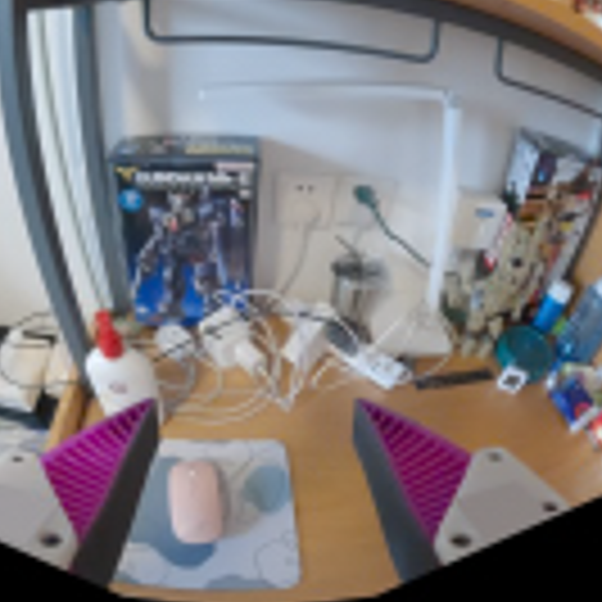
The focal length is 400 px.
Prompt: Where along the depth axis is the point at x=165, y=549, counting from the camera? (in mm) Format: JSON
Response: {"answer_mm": 381}

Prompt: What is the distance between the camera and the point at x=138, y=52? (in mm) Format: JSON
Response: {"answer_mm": 420}

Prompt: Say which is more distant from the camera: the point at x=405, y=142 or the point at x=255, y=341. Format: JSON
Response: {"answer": "point at x=255, y=341"}

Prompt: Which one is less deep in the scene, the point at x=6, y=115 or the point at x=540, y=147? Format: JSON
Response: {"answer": "point at x=6, y=115"}

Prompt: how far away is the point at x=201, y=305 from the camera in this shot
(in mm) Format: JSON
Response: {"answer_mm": 612}

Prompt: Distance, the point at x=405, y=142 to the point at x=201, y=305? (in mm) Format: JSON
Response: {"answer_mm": 404}

